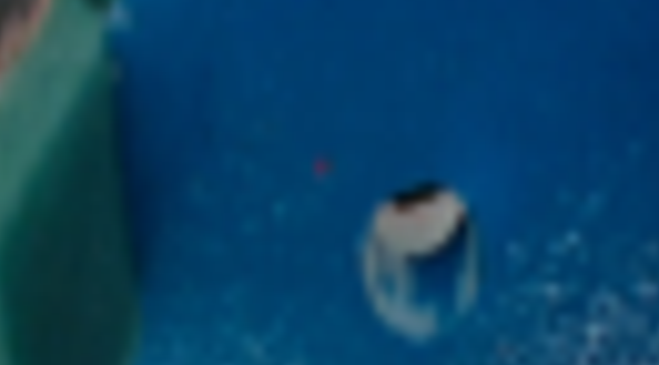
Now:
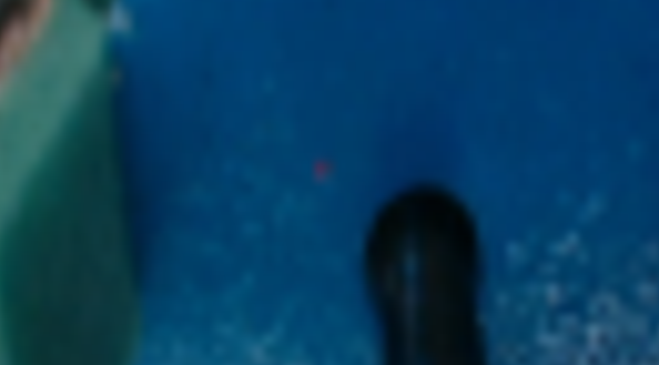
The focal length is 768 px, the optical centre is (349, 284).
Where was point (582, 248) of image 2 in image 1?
moved
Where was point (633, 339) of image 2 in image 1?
moved
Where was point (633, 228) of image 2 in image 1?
moved
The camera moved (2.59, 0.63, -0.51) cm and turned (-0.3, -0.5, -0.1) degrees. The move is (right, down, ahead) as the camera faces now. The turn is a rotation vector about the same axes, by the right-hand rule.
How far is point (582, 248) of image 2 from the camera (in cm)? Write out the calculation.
In image 1: it moved, so can't triangulate
Depth by eye ≈ 9.1 cm
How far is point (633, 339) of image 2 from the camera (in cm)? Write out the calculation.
In image 1: it moved, so can't triangulate
Depth by eye ≈ 9.6 cm
